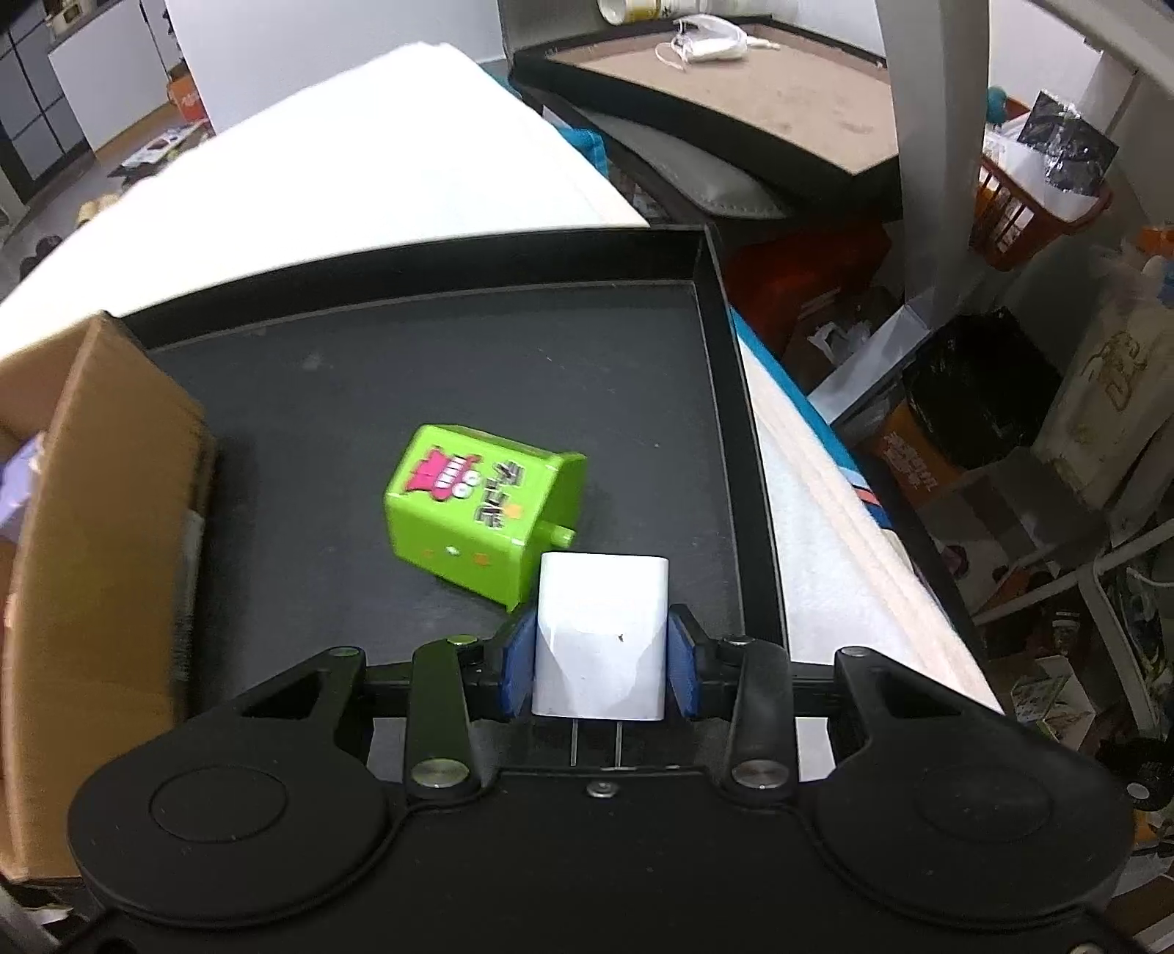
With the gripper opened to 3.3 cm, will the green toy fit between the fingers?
nope
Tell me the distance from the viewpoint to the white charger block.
12.4 cm
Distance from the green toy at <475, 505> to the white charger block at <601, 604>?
4.5 cm
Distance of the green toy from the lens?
14.4 cm
